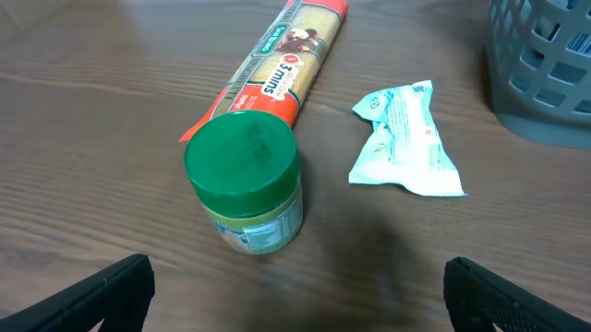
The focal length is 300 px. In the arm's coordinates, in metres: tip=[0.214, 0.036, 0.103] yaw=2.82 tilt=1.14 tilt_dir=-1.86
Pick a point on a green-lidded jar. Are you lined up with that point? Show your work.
Green-lidded jar: at (244, 188)
Spot straight below the gripper: below the image
Error right in the image: about -0.029 m
Error up in the image: about 0.056 m
Image right, in the arm's axes = (cos(yaw), sin(yaw)) = (cos(2.82), sin(2.82)) = (-0.949, 0.316)
Image up, in the arm's axes = (-sin(yaw), cos(yaw)) = (-0.316, -0.949)
Move = error right * image right + error up * image up = -0.029 * (-0.949, 0.316) + 0.056 * (-0.316, -0.949) = (0.010, -0.062) m
Goal = tip + move = (0.214, 0.036) + (0.010, -0.062) = (0.224, -0.026) m
Distance to move = sqrt(0.010^2 + (-0.062)^2) = 0.063 m
Lined up (within 0.02 m)? 0.063 >= 0.02, so no
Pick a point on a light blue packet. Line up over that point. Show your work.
Light blue packet: at (406, 138)
Spot straight below the gripper: below the image
Error right in the image: about 0.079 m
Error up in the image: about 0.126 m
Image right, in the arm's axes = (cos(yaw), sin(yaw)) = (cos(2.82), sin(2.82)) = (-0.949, 0.316)
Image up, in the arm's axes = (-sin(yaw), cos(yaw)) = (-0.316, -0.949)
Move = error right * image right + error up * image up = 0.079 * (-0.949, 0.316) + 0.126 * (-0.316, -0.949) = (-0.115, -0.095) m
Goal = tip + move = (0.214, 0.036) + (-0.115, -0.095) = (0.099, -0.059) m
Distance to move = sqrt((-0.115)^2 + (-0.095)^2) = 0.149 m
Lined up already (within 0.02 m)? 0.149 >= 0.02, so no
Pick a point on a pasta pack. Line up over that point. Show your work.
Pasta pack: at (277, 68)
Spot straight below the gripper: below the image
Error right in the image: about -0.026 m
Error up in the image: about 0.236 m
Image right, in the arm's axes = (cos(yaw), sin(yaw)) = (cos(2.82), sin(2.82)) = (-0.949, 0.316)
Image up, in the arm's axes = (-sin(yaw), cos(yaw)) = (-0.316, -0.949)
Move = error right * image right + error up * image up = -0.026 * (-0.949, 0.316) + 0.236 * (-0.316, -0.949) = (-0.050, -0.232) m
Goal = tip + move = (0.214, 0.036) + (-0.050, -0.232) = (0.164, -0.196) m
Distance to move = sqrt((-0.050)^2 + (-0.232)^2) = 0.237 m
Lined up already (within 0.02 m)? 0.237 >= 0.02, so no
